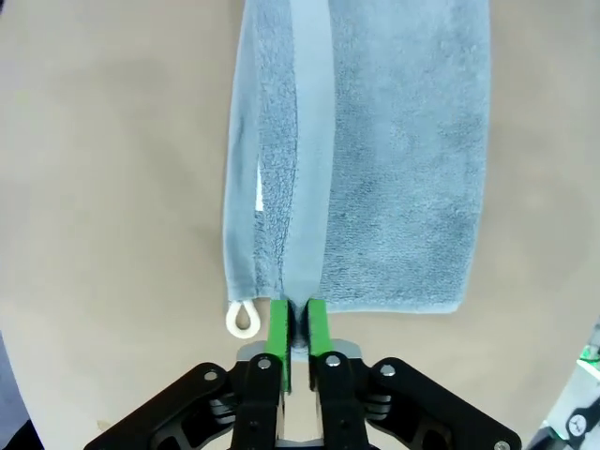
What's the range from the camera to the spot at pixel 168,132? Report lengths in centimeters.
18.4 cm

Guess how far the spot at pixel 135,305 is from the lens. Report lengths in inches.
8.4 in

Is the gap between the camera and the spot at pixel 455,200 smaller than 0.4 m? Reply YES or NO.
YES

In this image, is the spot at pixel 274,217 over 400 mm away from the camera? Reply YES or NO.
NO

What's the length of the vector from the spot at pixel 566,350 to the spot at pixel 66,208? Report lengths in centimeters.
46.9 cm

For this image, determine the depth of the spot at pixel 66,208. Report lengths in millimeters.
190 mm

